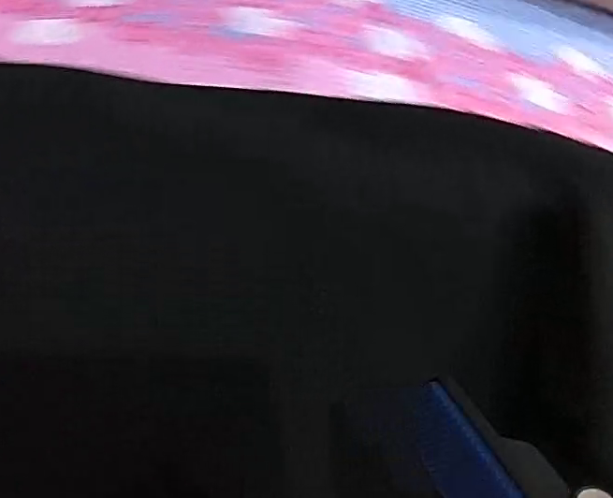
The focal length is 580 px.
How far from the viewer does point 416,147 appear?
0.839 feet

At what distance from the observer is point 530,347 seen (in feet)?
0.71

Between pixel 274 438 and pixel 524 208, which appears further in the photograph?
pixel 524 208

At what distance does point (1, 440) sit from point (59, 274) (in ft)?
0.21

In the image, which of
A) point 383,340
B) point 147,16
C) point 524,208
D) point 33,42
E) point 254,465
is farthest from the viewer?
point 147,16

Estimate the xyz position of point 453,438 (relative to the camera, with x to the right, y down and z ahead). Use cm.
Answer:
(2.9, 3.5, 10.2)

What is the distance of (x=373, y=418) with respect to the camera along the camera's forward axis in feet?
0.61

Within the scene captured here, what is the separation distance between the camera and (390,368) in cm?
20.0

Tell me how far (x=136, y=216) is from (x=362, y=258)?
8.8cm

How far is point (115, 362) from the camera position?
178 mm

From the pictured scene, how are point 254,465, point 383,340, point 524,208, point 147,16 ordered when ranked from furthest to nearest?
1. point 147,16
2. point 524,208
3. point 383,340
4. point 254,465

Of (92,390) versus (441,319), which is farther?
(441,319)

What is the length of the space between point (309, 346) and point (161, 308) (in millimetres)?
53

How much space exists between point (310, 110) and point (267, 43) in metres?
0.10

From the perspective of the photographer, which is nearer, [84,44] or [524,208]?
[524,208]

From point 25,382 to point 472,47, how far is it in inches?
13.96

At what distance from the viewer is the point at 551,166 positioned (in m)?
0.26

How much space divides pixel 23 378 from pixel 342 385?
105mm

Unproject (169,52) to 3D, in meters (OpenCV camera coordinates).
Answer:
(-0.075, -0.112, 0.309)

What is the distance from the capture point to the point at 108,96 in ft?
0.80

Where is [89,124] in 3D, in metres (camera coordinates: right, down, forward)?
(-0.092, -0.054, 0.232)

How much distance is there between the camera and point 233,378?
0.605ft

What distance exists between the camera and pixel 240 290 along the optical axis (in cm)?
20.4
